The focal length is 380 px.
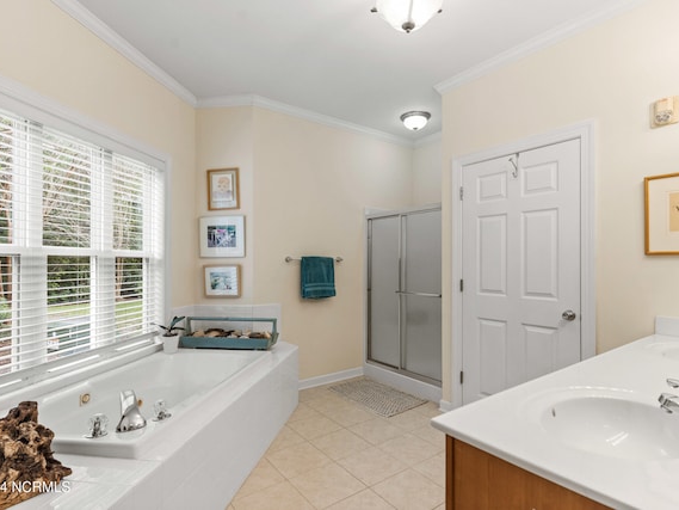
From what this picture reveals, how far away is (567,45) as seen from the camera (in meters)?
2.20

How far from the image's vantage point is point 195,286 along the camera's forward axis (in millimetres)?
3257

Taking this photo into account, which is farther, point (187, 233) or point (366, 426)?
point (187, 233)

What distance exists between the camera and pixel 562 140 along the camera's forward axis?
2203 mm

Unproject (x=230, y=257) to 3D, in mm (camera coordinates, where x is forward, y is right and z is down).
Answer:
(3205, -920, 20)

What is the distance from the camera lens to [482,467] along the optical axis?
0.81 metres

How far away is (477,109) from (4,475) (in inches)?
118

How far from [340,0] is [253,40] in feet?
2.22

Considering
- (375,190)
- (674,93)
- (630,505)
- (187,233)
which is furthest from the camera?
(375,190)

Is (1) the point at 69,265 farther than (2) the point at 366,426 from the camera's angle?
No

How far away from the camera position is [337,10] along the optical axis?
208 cm

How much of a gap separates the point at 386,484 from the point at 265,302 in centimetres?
174

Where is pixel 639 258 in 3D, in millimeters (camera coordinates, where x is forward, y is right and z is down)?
(1905, 1542, 18)

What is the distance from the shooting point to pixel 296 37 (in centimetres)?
237

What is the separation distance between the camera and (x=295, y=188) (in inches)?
136

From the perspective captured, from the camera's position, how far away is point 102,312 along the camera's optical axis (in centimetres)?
235

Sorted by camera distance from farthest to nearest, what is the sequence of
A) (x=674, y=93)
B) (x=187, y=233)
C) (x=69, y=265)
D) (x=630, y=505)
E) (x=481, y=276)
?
(x=187, y=233) → (x=481, y=276) → (x=69, y=265) → (x=674, y=93) → (x=630, y=505)

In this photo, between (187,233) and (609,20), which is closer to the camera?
(609,20)

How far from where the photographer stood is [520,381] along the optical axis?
2.45m

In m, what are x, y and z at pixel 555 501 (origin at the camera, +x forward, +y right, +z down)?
(0.68, 0.40, 0.45)

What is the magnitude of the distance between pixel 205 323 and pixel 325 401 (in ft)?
3.97

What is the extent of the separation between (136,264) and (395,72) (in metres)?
2.34

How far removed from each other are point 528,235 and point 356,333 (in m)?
2.04
